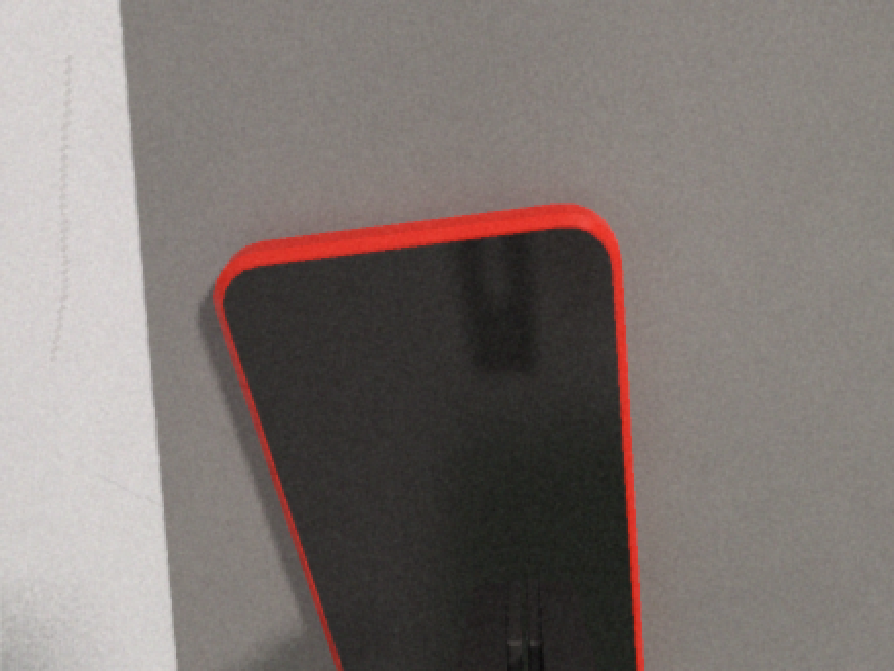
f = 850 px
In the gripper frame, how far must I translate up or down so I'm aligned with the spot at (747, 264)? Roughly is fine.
5 cm up.
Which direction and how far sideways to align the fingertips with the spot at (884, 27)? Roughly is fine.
6 cm right.
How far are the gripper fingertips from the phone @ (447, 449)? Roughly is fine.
4 cm.
